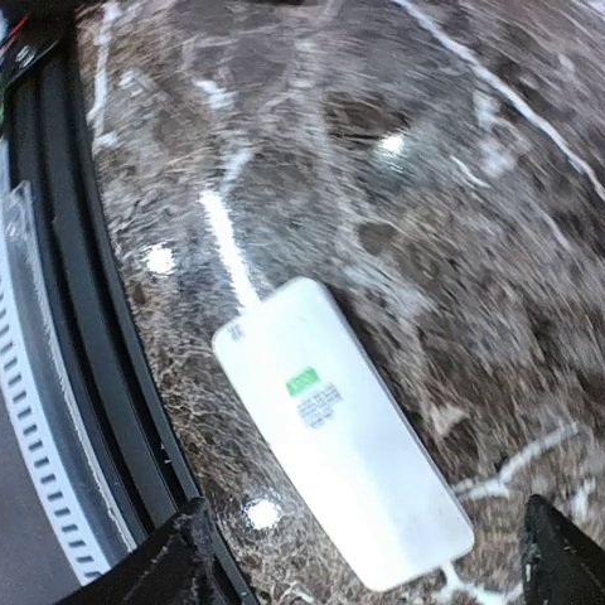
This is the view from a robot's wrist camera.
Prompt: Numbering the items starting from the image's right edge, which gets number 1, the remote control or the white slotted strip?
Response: The remote control

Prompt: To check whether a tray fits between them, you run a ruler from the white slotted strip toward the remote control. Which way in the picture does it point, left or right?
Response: Right

